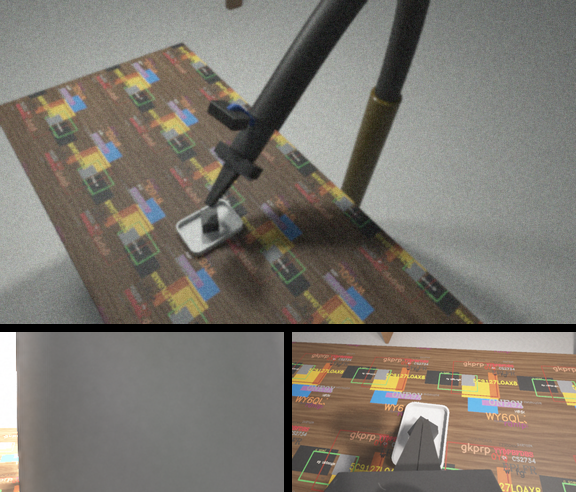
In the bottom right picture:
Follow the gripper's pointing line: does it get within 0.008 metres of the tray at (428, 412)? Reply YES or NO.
NO

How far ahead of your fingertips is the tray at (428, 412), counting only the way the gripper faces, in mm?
78

